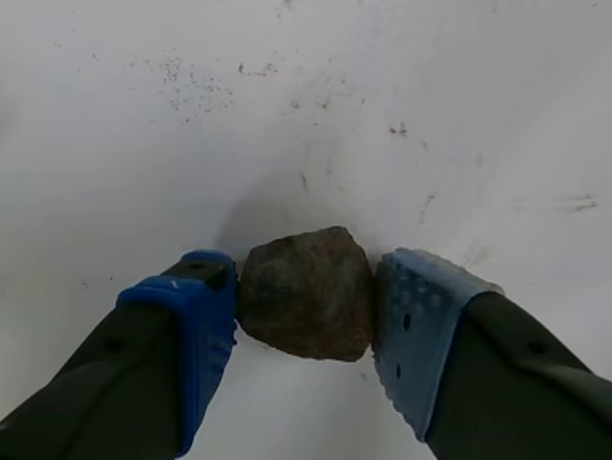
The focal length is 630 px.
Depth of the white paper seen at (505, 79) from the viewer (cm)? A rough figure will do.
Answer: 11
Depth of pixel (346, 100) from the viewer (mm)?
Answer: 108
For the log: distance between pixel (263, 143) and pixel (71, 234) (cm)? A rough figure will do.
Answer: 4
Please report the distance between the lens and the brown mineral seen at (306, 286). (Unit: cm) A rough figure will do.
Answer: 12
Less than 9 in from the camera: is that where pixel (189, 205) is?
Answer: yes
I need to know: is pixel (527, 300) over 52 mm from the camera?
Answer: yes
